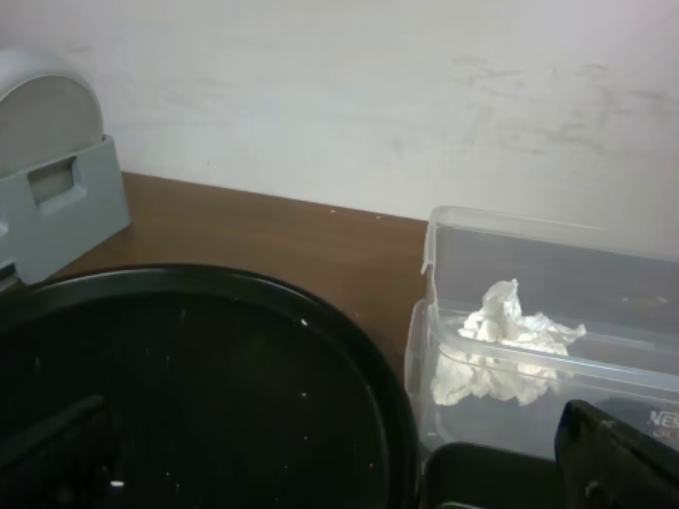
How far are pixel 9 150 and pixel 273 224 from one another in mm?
283

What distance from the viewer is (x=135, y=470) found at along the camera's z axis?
265 mm

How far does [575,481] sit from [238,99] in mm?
605

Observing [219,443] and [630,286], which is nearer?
[219,443]

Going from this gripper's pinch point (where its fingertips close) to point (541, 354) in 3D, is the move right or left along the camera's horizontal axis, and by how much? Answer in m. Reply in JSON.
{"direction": "right", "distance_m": 0.102}

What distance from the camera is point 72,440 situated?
79 mm

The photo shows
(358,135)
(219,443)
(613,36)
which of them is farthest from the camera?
(358,135)

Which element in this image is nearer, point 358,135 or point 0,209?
point 0,209

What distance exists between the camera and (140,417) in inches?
11.72

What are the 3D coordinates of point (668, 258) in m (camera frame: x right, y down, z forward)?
(0.267, 0.003, 0.373)

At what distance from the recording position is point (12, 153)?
38.6 cm

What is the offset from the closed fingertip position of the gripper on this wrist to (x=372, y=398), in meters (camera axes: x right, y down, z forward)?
(0.025, 0.066, 0.228)

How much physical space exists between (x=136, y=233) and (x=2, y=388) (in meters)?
0.25

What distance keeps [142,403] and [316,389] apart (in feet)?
0.39

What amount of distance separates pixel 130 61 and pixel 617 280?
0.64m

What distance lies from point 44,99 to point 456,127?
43.6 cm

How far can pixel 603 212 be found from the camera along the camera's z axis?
57.0 centimetres

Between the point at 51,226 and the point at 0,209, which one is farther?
the point at 51,226

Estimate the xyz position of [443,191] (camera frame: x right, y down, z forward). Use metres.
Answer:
(0.136, -0.083, 0.603)

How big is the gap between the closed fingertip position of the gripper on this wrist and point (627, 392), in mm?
199

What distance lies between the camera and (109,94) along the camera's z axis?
25.49 inches

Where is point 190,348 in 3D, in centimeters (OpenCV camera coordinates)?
(-11.8, 7.4, 36.0)

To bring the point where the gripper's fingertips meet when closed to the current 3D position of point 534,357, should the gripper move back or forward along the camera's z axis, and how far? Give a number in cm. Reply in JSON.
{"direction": "forward", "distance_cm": 13.4}

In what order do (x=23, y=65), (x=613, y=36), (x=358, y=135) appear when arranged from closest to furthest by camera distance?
(x=23, y=65), (x=613, y=36), (x=358, y=135)

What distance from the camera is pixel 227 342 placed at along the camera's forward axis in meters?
0.37

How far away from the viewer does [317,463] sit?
0.916 ft

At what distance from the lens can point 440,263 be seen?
1.340 ft
